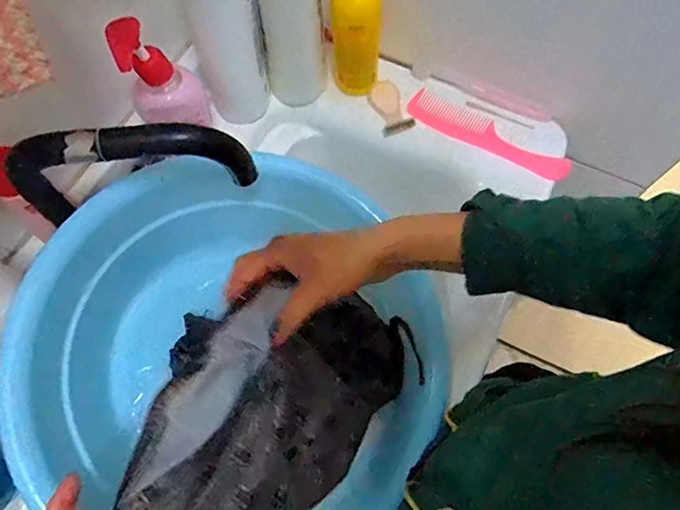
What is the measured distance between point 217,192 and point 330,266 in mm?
194

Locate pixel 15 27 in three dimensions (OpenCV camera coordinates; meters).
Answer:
(-0.198, -0.139, 0.298)

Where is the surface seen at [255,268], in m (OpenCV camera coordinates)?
(-0.062, 0.010, 0.357)

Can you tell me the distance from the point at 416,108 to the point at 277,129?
0.614ft

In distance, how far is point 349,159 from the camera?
656 mm

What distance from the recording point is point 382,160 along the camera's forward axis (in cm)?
64.4

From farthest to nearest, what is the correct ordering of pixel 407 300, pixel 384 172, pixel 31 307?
pixel 384 172 > pixel 407 300 > pixel 31 307

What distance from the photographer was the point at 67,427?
1.341ft

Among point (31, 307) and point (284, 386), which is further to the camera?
point (31, 307)

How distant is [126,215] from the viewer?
448mm

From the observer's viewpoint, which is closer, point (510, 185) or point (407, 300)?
point (407, 300)

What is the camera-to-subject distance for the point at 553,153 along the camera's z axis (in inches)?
23.72

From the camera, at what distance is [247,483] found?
1.036ft

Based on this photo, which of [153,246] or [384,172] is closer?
[153,246]

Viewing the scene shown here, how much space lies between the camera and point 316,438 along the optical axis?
14.08 inches

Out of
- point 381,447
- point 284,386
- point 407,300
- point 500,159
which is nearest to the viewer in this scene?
point 284,386

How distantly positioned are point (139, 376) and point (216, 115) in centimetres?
33.1

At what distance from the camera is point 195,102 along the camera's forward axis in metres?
0.508

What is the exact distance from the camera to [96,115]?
0.537 m

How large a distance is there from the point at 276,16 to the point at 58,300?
13.73 inches

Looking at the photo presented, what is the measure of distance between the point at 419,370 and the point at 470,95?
0.367m

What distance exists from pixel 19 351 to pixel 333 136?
426mm

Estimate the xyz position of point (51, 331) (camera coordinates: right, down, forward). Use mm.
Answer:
(-239, 63, 404)
